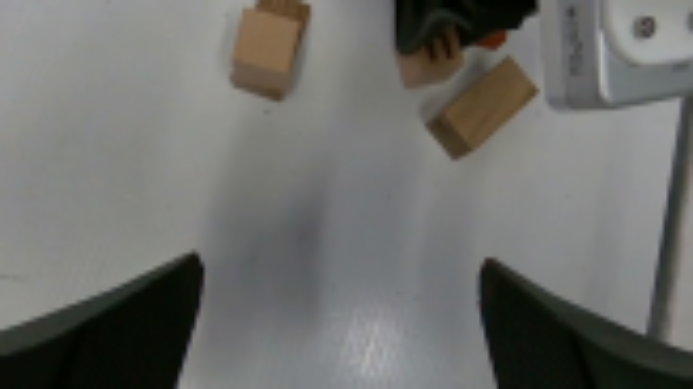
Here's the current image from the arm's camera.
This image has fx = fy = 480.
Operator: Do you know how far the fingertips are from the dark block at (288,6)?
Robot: 19.1 cm.
